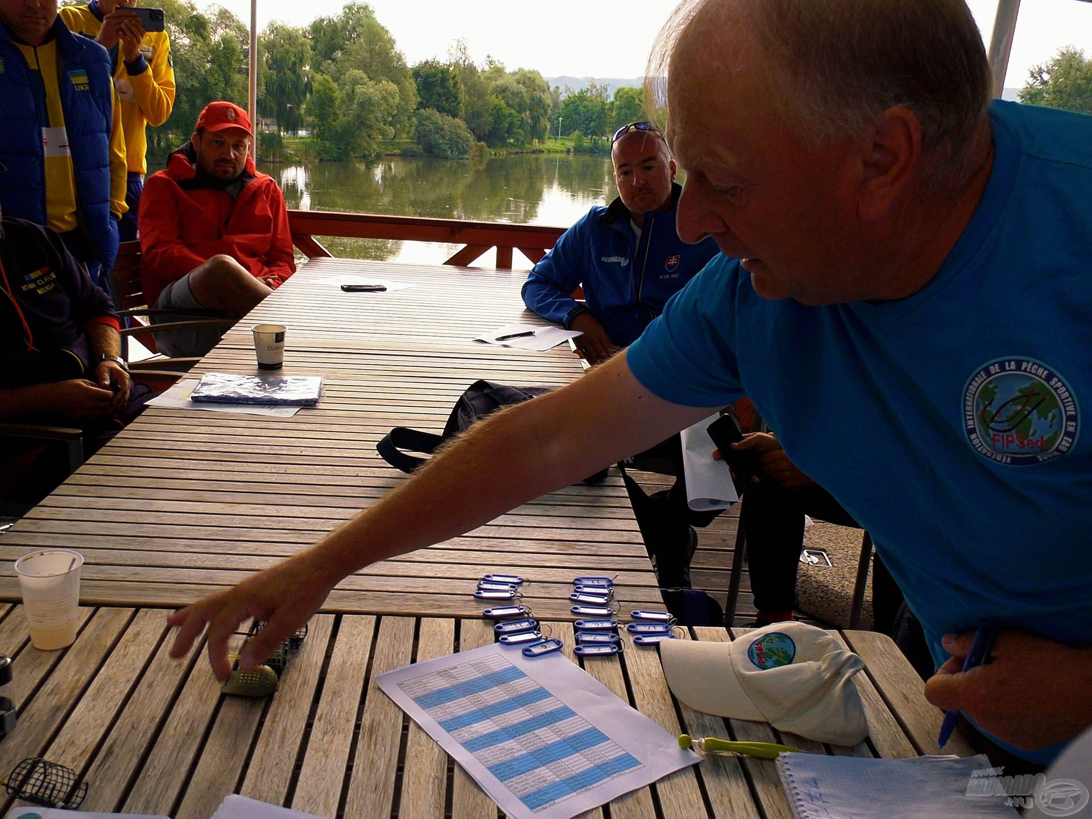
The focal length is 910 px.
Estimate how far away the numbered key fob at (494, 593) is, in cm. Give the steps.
Edges: (474, 594), (518, 594)
True size ≈ 6.8 cm
Apparent size = 518 - 474 = 44 px
Distance from the camera = focal length * true size / apparent size = 910 * 6.8 / 44 = 140.6 cm
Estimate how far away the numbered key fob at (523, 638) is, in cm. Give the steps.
Edges: (498, 642), (542, 635)
True size ≈ 6.2 cm
Apparent size = sqrt((542 - 498)^2 + (642 - 635)^2) = 45 px
Distance from the camera = focal length * true size / apparent size = 910 * 6.2 / 45 = 125.4 cm
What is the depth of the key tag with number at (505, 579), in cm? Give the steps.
Edges: (481, 576), (524, 582)
True size ≈ 6.8 cm
Apparent size = sqrt((524 - 481)^2 + (582 - 576)^2) = 43 px
Distance from the camera = focal length * true size / apparent size = 910 * 6.8 / 43 = 143.9 cm
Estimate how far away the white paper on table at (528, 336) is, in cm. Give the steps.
Edges: (478, 337), (571, 339)
True size ≈ 34.6 cm
Apparent size = sqrt((571 - 478)^2 + (339 - 337)^2) = 93 px
Distance from the camera = focal length * true size / apparent size = 910 * 34.6 / 93 = 338.6 cm
